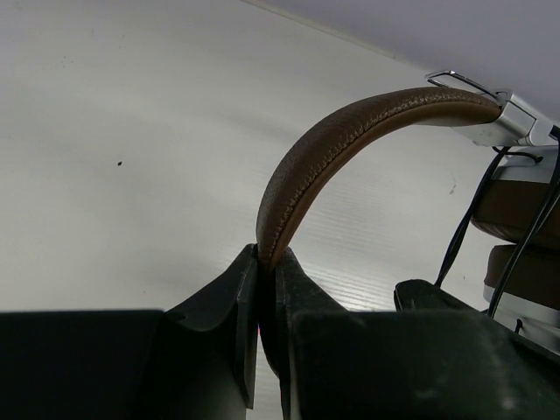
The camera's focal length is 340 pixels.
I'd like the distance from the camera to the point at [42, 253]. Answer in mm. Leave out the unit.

269

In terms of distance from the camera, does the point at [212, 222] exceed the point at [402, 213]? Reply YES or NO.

NO

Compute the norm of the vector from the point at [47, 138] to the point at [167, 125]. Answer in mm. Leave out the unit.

105

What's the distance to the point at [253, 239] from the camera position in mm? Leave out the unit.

322

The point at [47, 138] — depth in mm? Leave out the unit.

304

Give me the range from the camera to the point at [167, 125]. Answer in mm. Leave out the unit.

343

